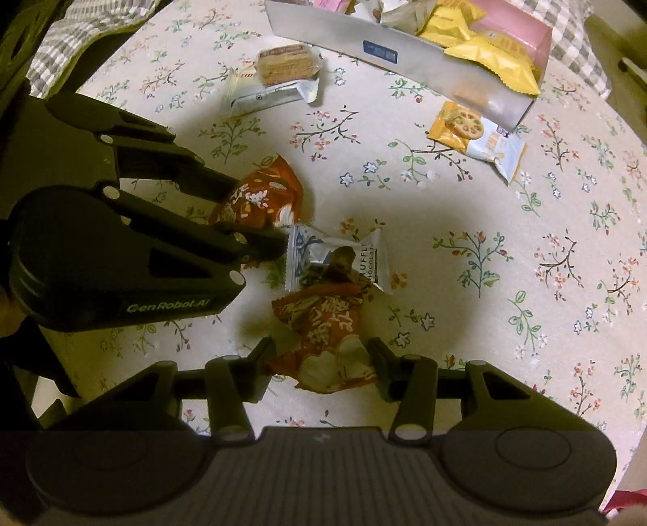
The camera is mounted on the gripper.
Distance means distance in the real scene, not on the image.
What's the as-the-crow-flies distance from pixel (x=117, y=276) to pixel (x=205, y=220)?
=> They're about 133 mm apart.
If I drew a straight line from pixel (x=451, y=183) to pixel (x=547, y=98), how long would it be?
=> Looks like 182 mm.
Is pixel (x=205, y=220) further away from the camera than pixel (x=117, y=276)?
=> Yep
Tell me which of pixel (x=420, y=278) and pixel (x=241, y=141) sits nearer to the lens.
=> Pixel (x=420, y=278), I think.
Calculate the distance from pixel (x=241, y=141) to pixel (x=420, y=278).
=> Around 161 mm, point to point.
How far into the scene is pixel (x=547, y=98), counting from the camera?
=> Approximately 197 mm.
